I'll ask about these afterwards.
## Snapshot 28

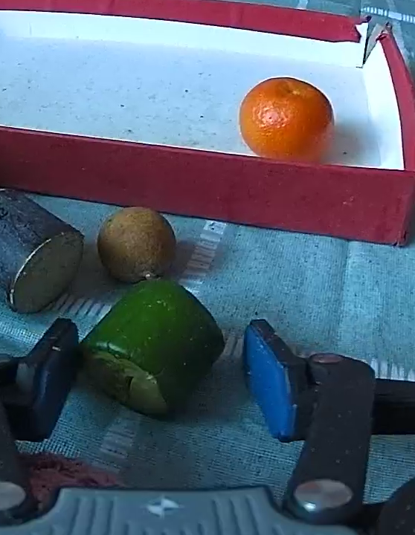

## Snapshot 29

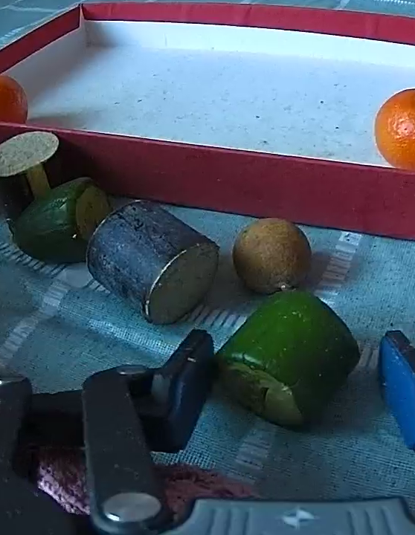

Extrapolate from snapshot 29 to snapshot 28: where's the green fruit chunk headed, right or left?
Left.

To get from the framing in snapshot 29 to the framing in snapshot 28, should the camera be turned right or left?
Right.

